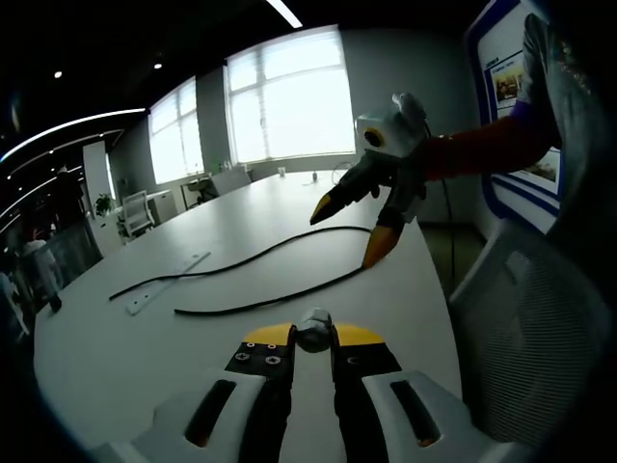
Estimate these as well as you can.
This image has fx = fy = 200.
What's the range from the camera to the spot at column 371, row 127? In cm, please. 19.6
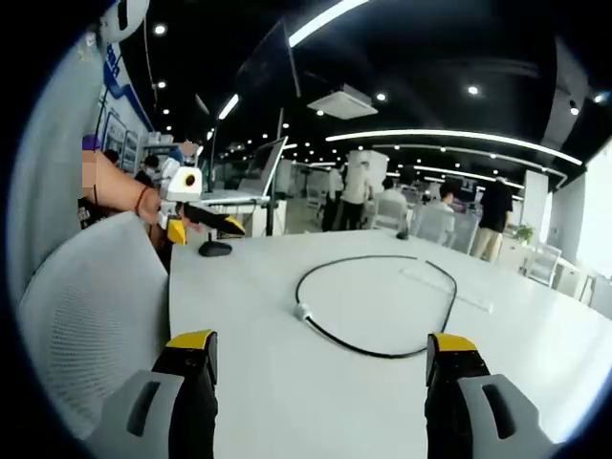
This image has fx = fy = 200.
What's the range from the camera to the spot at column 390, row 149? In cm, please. 491.7
